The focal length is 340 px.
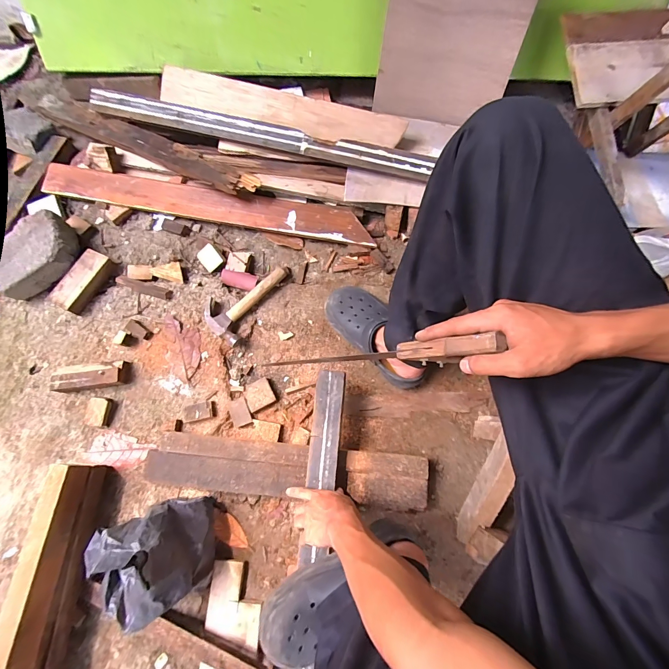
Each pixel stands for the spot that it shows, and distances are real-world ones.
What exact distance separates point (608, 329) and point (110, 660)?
3.088 ft

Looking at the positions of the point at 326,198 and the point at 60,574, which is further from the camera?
the point at 326,198

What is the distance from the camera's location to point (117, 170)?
879 mm

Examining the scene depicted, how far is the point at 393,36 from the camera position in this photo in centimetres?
80.1

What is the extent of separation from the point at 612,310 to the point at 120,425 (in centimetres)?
87.0

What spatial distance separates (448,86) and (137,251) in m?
0.918

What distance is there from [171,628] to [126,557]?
0.186 m

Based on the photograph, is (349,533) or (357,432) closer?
(349,533)

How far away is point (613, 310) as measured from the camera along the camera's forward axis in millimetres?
318

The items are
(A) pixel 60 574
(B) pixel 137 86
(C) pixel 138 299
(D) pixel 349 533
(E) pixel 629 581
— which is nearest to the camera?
(E) pixel 629 581

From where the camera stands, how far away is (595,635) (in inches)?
10.73

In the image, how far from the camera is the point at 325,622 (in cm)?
45.8

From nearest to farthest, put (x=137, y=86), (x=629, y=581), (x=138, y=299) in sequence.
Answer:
(x=629, y=581), (x=138, y=299), (x=137, y=86)

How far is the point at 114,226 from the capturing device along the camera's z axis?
876 mm

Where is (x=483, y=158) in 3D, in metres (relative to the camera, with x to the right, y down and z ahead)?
(0.145, -0.171, 0.326)

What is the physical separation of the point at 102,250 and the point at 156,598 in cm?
77.6

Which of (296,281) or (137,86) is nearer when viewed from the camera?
(296,281)

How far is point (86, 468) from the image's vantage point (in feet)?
2.132

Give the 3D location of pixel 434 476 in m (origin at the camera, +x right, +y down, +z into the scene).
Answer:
(0.210, 0.299, 0.710)

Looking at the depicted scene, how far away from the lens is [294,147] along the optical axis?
81.3 cm

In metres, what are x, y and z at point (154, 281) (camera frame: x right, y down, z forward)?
(-0.446, -0.131, 0.834)

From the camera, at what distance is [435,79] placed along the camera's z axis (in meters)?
0.874

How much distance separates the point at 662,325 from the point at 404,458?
1.566 ft
